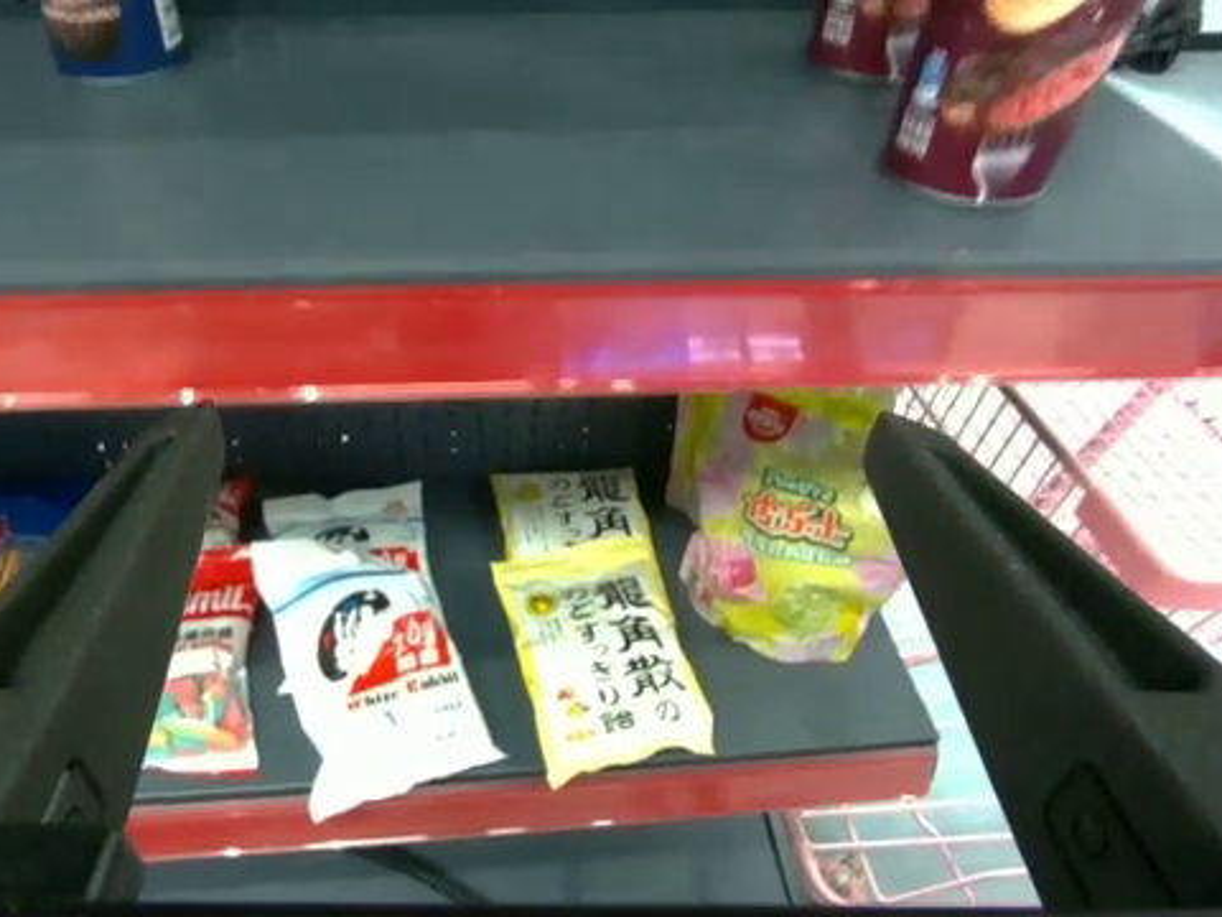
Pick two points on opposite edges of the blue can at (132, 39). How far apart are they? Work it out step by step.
Real span ≈ 6.4 cm
Opposite edges: (49, 39), (184, 39)
Span in the image = 184 - 49 = 135 px
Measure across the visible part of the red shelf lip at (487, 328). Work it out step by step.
Real span ≈ 3.8 cm
Opposite edges: (487, 286), (489, 396)
Span in the image = √((489 - 487)² + (396 - 286)²) = 110 px
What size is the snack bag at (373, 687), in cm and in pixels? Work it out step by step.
Real span ≈ 18.1 cm
Opposite edges: (327, 546), (407, 788)
Span in the image = √((407 - 327)² + (788 - 546)²) = 255 px
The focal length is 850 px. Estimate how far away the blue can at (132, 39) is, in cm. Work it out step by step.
Depth = focal length × real span / span in the image = 850 × 6.4 / 135 = 40.3 cm
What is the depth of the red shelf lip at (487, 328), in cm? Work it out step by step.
Depth = focal length × real span / span in the image = 850 × 3.8 / 110 = 29.4 cm
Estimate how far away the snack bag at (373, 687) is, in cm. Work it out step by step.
Depth = focal length × real span / span in the image = 850 × 18.1 / 255 = 60.3 cm
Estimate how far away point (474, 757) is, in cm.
57.9
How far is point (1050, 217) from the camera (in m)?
0.327
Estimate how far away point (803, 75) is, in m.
0.437
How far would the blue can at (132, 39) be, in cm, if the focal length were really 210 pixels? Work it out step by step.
Depth = focal length × real span / span in the image = 210 × 6.4 / 135 = 10.0 cm
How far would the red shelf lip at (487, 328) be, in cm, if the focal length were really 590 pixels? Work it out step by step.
Depth = focal length × real span / span in the image = 590 × 3.8 / 110 = 20.4 cm
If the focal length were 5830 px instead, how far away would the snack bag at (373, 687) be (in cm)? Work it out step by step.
Depth = focal length × real span / span in the image = 5830 × 18.1 / 255 = 413.8 cm
